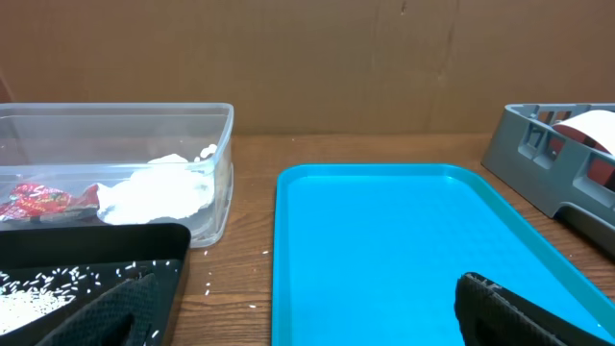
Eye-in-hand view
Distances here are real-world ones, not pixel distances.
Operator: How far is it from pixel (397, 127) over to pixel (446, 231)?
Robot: 30.6 centimeters
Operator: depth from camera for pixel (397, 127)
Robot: 63.4 centimeters
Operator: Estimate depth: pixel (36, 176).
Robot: 27.3 centimeters
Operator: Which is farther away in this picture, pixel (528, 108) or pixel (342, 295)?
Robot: Pixel (528, 108)
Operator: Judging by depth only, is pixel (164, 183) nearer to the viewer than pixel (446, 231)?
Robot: Yes
